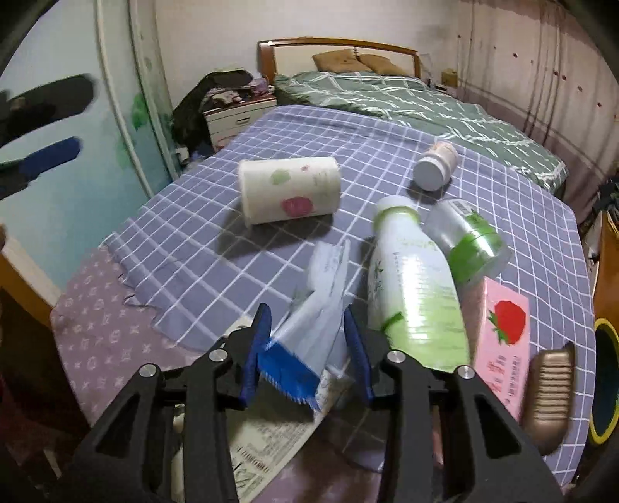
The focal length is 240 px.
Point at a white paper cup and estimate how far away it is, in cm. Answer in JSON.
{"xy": [289, 190], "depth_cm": 18.9}
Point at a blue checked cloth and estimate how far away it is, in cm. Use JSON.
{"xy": [194, 248], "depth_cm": 21.0}
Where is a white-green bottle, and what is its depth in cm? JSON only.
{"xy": [414, 286], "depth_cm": 11.4}
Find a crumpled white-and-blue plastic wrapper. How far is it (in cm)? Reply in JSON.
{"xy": [310, 310], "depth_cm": 11.9}
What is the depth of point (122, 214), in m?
0.57
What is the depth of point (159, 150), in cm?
122.5
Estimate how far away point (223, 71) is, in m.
1.44
